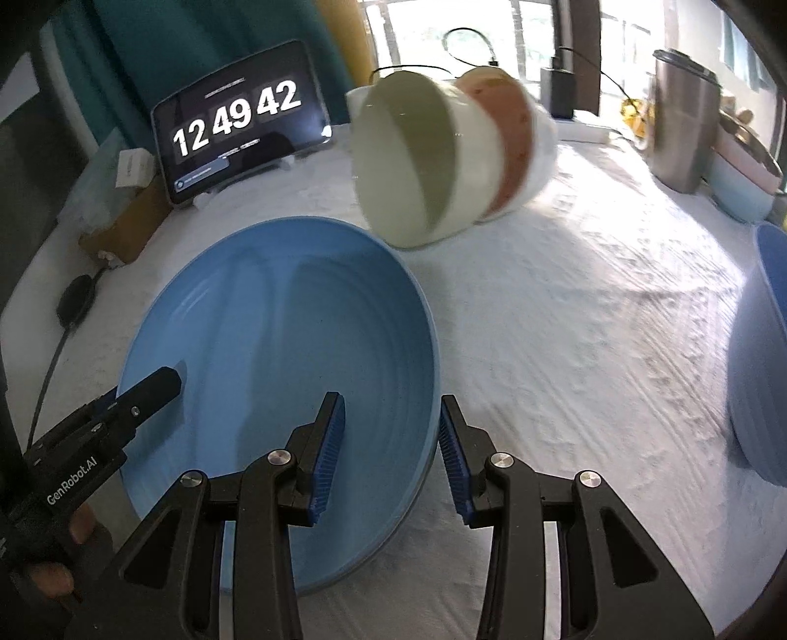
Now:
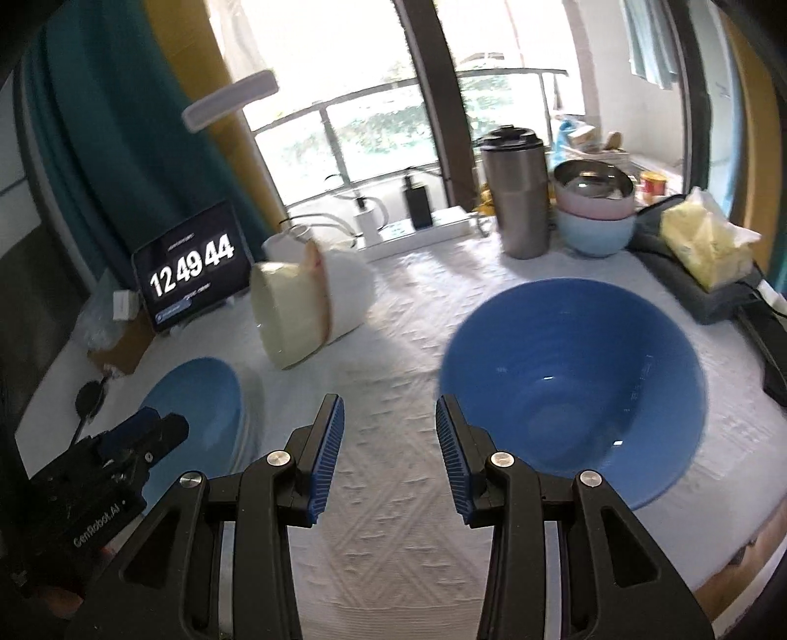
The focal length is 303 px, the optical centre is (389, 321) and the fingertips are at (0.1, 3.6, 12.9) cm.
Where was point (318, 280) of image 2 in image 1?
[498, 119]
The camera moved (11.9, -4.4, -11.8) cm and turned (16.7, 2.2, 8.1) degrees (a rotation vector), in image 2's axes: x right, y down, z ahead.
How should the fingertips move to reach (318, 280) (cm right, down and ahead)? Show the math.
Match in image 1: (498, 119)
Lens distortion: too large to triangulate
Depth by eye ≈ 29.2 cm
Right of the camera ≈ -7.0 cm
Down from the camera ≈ -4.0 cm
Offset = (right, down, depth) - fingertips = (-7.0, -4.0, 29.2) - (0.1, 3.6, 12.9) = (-7.1, -7.6, 16.3) cm
Between the fingers? no
